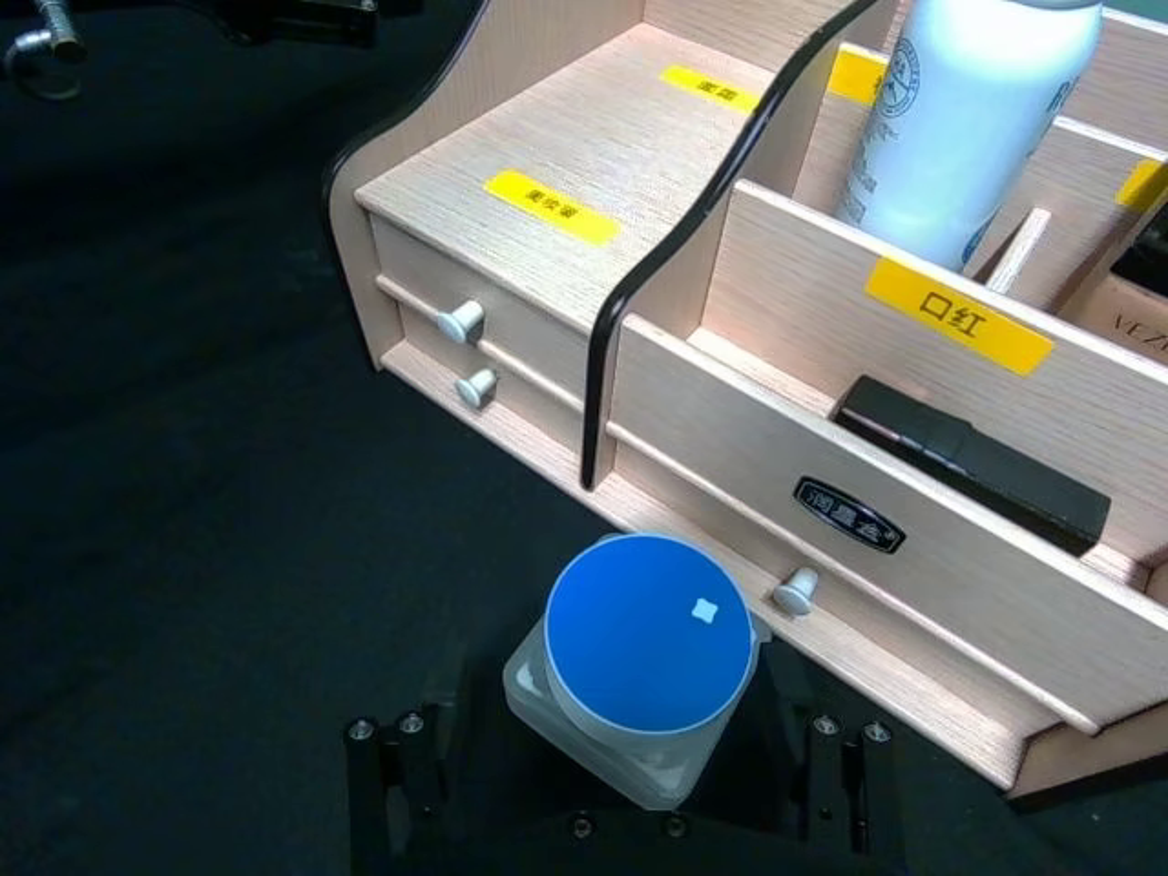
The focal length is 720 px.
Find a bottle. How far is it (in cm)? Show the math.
Pixel: (982, 72)
Endpoints: (887, 71), (1039, 142)
Apparent span = sqrt((1039 - 887)**2 + (142 - 71)**2) = 168 px
True span ~ 4.2 cm
Distance = focal length * true span / apparent span = 720 * 4.2 / 168 = 18.0 cm
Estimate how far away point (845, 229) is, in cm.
20.3
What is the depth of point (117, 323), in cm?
31.3
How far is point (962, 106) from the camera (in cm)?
17.3
